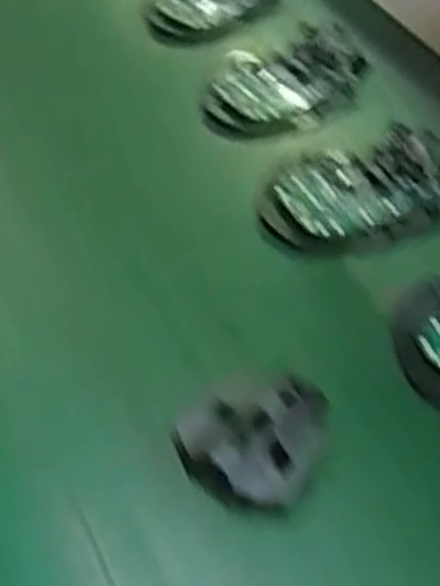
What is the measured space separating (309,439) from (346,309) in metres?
0.10

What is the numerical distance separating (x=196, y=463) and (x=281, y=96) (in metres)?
0.25

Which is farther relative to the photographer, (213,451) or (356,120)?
(356,120)

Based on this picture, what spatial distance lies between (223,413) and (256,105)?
21.6cm

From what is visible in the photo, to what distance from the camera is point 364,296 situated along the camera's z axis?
1.327 feet

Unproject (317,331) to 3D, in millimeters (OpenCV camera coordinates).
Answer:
(50, 20, 415)

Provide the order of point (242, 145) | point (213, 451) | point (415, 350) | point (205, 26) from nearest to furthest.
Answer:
1. point (213, 451)
2. point (415, 350)
3. point (242, 145)
4. point (205, 26)

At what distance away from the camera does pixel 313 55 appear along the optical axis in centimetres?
49.9

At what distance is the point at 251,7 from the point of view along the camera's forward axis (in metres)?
0.55

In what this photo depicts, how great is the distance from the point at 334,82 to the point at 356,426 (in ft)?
0.70

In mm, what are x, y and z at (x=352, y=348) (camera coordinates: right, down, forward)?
(67, 28, 412)

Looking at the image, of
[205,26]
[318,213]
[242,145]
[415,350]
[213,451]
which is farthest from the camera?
[205,26]

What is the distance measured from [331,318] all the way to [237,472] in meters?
0.12

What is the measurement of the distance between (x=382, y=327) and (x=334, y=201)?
7.3 centimetres

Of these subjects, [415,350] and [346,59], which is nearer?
[415,350]

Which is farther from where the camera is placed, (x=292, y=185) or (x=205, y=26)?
(x=205, y=26)

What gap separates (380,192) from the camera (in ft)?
1.43

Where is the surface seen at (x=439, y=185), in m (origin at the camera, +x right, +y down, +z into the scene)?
(0.120, -0.059, 0.439)

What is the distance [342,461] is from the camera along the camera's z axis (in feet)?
1.39

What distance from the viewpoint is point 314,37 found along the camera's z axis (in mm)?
500

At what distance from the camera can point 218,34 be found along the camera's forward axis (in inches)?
20.80

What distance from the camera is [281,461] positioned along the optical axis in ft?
1.06

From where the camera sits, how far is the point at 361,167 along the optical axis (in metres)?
0.44
